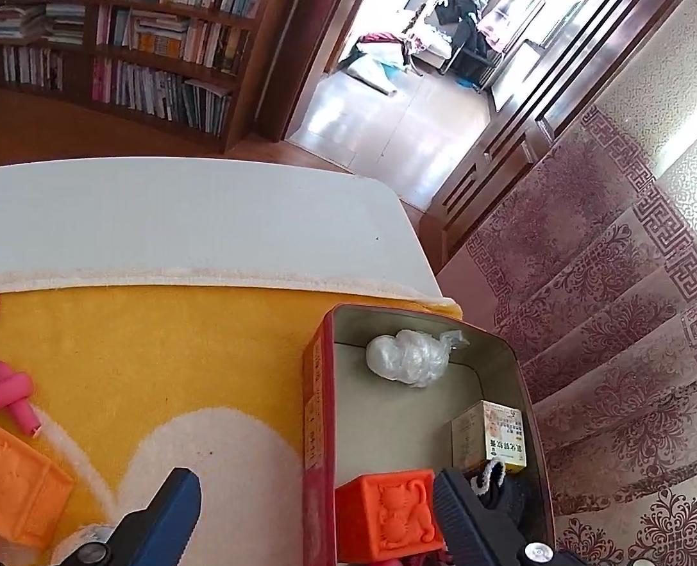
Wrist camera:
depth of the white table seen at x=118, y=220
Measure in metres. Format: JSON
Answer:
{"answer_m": 0.334}
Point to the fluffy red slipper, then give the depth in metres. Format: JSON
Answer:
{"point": null, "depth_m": null}
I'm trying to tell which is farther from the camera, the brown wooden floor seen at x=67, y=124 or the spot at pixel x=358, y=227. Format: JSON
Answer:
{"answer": "brown wooden floor seen at x=67, y=124"}
